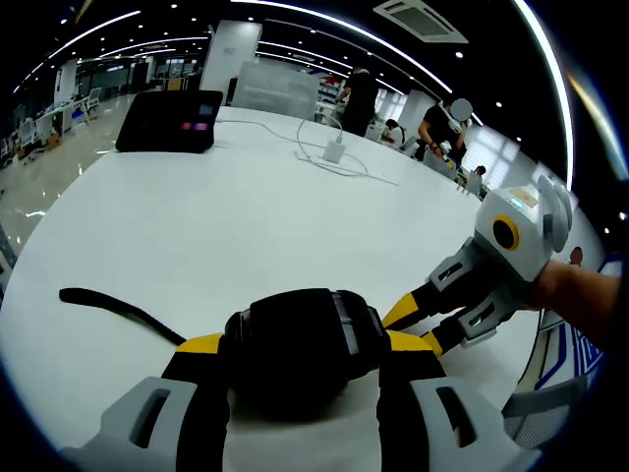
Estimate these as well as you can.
camera to the tape measure at pixel (306,325) distance pls
Round it.
Answer: 8 centimetres
camera to the spot at pixel (458,191) distance pls
Round it.
Answer: 102 centimetres
camera to the spot at pixel (159,321) distance pls
Round it.
Answer: 12 centimetres
camera to the spot at pixel (351,241) distance pls
Round it.
Answer: 27 centimetres
